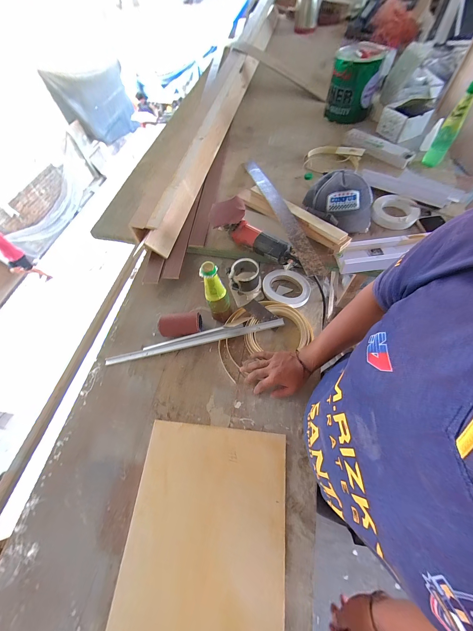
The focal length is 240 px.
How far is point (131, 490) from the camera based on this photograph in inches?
19.69

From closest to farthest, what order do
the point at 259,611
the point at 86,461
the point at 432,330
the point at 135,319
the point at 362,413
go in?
the point at 432,330 → the point at 362,413 → the point at 259,611 → the point at 86,461 → the point at 135,319

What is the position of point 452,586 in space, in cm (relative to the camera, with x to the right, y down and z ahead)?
(15.3, 19.1, 16.6)

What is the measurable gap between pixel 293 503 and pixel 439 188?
989 mm

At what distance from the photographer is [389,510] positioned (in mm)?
223

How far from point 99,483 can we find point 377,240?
899 millimetres

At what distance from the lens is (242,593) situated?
1.361 ft

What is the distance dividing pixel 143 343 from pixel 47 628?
0.53m

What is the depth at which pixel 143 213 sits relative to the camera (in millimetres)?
725

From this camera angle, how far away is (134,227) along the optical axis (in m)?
0.70

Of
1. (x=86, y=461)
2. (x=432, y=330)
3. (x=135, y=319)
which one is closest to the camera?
(x=432, y=330)

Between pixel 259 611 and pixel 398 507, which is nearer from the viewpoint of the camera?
pixel 398 507

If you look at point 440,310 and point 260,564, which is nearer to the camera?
point 440,310

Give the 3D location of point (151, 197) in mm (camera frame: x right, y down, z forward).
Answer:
(-273, -379, 758)

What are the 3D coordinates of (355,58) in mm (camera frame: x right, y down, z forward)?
(432, -931, 854)

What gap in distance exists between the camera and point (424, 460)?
7.32 inches

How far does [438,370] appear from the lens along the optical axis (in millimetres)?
189

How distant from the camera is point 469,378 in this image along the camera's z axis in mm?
166

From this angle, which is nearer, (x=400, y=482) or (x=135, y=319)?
(x=400, y=482)

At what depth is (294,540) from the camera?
0.44 m

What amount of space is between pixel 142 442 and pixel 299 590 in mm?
398

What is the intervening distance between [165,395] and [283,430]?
0.968ft

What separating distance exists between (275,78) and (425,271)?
144.9cm
